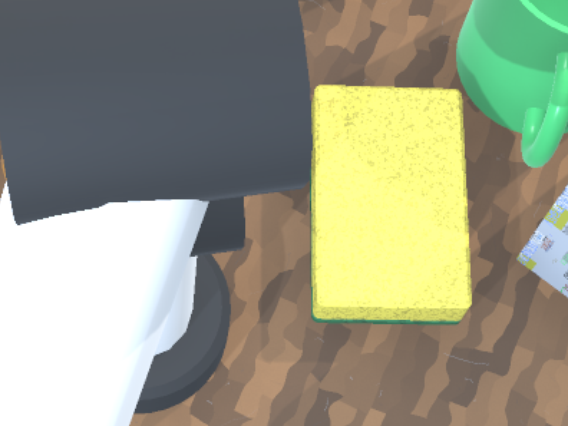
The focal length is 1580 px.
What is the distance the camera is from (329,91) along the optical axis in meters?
0.72

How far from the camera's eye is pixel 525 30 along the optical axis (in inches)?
26.50

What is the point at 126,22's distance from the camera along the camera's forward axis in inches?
13.11

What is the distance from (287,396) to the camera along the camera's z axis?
0.71 metres

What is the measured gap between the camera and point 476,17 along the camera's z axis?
0.72m

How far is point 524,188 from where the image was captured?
748mm

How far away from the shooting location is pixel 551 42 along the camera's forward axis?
2.193 feet

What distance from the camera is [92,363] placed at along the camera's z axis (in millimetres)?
368
